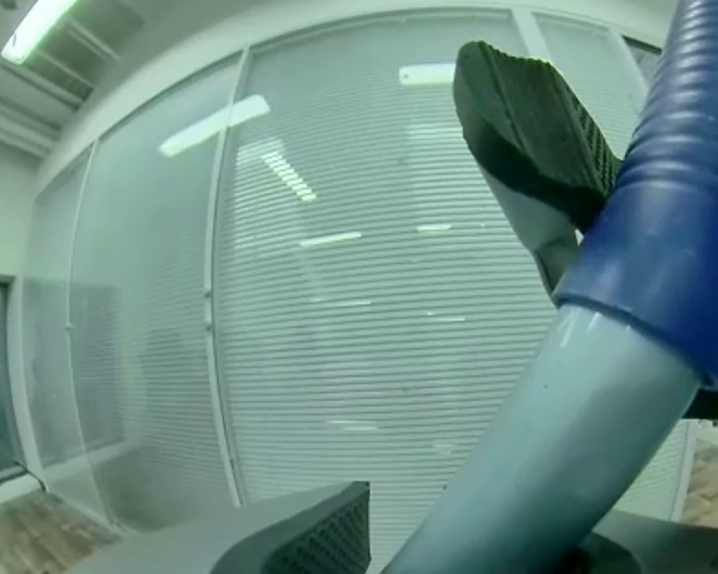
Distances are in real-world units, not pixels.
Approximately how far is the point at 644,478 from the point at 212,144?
2167mm

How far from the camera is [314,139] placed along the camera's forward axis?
1017mm

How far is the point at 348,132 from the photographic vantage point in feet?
3.229

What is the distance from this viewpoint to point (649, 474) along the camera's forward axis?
0.471 metres

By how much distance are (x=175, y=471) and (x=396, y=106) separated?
172.0 centimetres

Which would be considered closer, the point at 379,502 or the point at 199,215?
the point at 379,502

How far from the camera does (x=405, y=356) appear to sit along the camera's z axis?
2.624ft

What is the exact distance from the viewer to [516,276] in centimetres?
74.8

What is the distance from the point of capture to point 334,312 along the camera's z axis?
0.883 meters

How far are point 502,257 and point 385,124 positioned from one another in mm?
623

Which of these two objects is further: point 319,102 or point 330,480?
point 319,102

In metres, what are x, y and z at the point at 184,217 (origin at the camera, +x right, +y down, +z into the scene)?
(-0.726, -0.306, 1.120)

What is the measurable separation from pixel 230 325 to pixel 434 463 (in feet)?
2.793

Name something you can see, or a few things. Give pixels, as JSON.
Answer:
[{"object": "blue ribbed grip", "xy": [706, 194]}, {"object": "pale pole", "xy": [542, 467]}]

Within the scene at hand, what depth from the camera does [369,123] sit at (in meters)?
0.971

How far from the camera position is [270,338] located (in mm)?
931

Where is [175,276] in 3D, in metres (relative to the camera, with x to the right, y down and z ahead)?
(-0.749, -0.069, 1.086)
